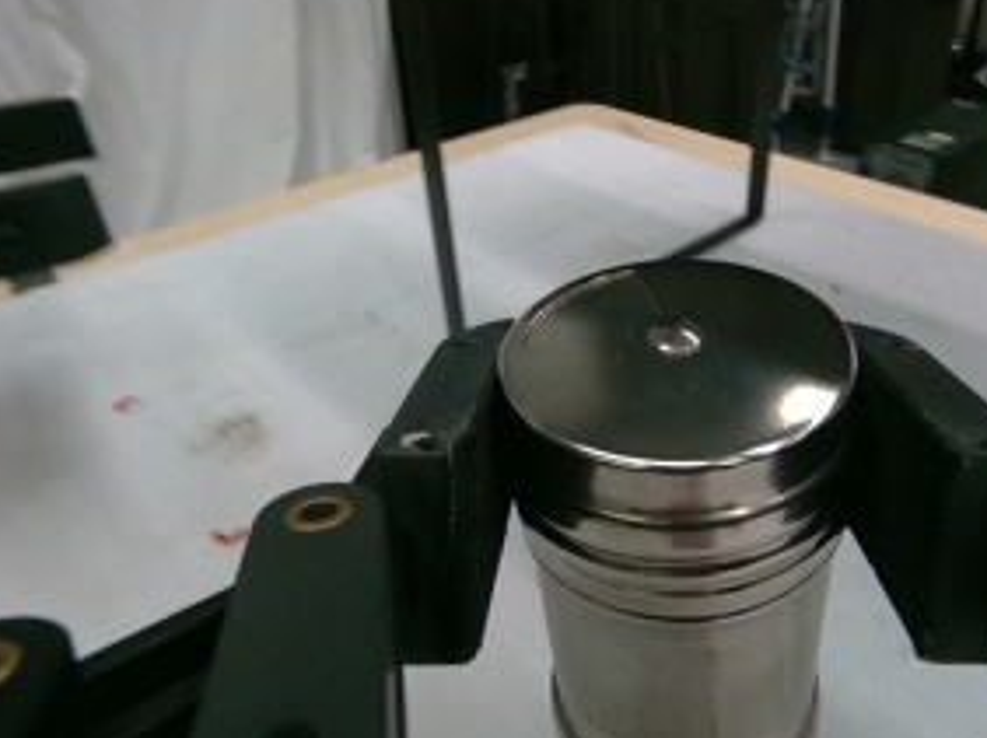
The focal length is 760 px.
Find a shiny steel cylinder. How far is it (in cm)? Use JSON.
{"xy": [673, 498], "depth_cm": 7.2}
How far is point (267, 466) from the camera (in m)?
0.260
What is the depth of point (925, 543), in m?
0.075
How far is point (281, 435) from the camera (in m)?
0.274
